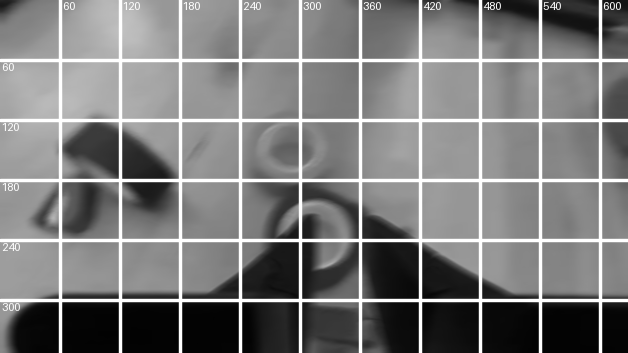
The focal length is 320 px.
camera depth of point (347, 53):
0.31 meters
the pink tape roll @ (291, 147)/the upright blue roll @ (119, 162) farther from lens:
the pink tape roll
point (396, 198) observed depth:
0.24 meters
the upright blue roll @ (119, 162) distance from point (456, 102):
0.27 meters
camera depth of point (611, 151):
0.28 meters
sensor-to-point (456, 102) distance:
0.29 meters
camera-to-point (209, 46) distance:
0.30 meters
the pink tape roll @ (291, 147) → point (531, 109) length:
0.23 meters
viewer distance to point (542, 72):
0.32 meters
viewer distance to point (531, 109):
0.30 meters
